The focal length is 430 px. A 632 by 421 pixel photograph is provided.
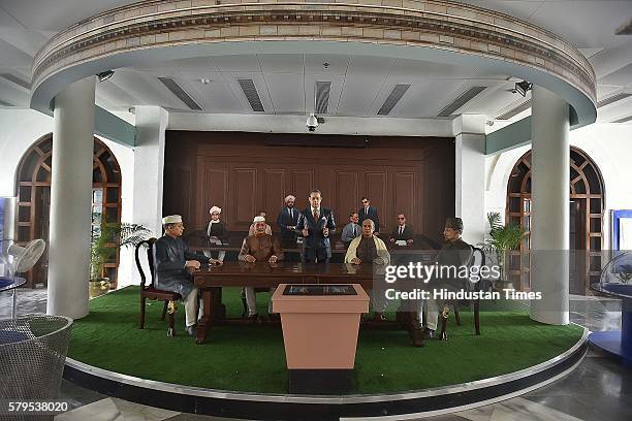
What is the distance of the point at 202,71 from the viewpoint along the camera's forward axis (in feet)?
20.9

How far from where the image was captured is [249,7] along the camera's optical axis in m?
3.94

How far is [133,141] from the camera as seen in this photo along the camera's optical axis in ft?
27.2

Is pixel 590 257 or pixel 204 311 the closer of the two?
pixel 204 311

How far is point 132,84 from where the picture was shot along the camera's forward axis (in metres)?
7.02

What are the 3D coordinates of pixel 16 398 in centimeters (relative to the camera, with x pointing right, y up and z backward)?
(-142, -89, -204)

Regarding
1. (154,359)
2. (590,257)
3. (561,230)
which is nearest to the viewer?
(154,359)

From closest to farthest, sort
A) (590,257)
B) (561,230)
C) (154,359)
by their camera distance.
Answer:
(154,359) < (561,230) < (590,257)

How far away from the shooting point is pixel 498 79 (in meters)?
6.55

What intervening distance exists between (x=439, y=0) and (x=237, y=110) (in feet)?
17.8

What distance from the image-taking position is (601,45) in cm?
505

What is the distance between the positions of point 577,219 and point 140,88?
9.10 metres

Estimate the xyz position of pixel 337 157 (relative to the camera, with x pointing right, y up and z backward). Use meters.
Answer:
(0.45, 1.14, -9.27)

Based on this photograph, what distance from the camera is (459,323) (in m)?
5.39

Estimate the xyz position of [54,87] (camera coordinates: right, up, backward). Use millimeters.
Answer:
(-3159, 1489, -5211)

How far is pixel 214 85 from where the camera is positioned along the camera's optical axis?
23.2 feet

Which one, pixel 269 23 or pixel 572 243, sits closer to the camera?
pixel 269 23

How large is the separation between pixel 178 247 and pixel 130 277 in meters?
4.39

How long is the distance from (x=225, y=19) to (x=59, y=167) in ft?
9.75

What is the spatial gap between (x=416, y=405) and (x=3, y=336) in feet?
8.96

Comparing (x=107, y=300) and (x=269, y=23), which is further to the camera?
(x=107, y=300)

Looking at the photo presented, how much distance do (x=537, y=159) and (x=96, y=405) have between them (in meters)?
5.87

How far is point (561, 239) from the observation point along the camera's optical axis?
5.80 m
